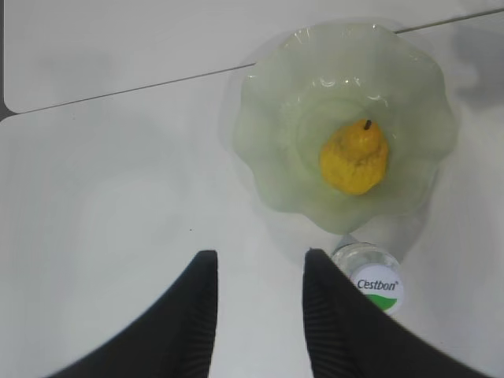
If this photo were converted to a disparity image with closer points shown lighter, which would be lighter, the pear or the bottle cap at <376, 285>? Answer in JSON.
Answer: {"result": "the bottle cap"}
Making a collage where they overlap and the real depth order is kept, which of the bottle cap at <376, 285> or the pear goes behind? Answer in JSON.
Answer: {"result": "the pear"}
